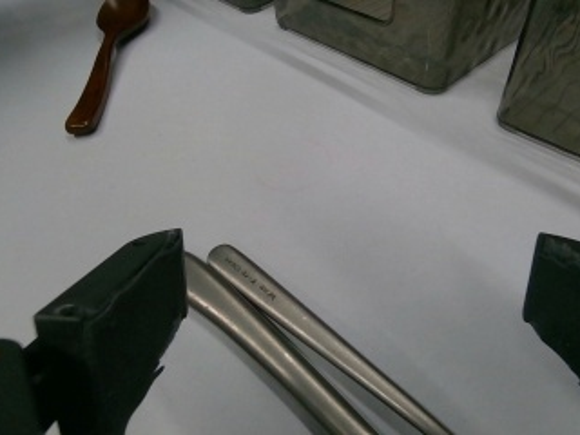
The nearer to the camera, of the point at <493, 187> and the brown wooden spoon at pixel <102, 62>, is the point at <493, 187>.
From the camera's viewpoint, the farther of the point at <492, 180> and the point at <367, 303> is the point at <492, 180>.
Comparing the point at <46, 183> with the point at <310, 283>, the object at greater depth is the point at <46, 183>.
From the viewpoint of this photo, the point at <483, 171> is 0.178 m away.
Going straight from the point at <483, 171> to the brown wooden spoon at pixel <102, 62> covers 0.252 m.
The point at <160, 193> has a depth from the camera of 0.197 m.
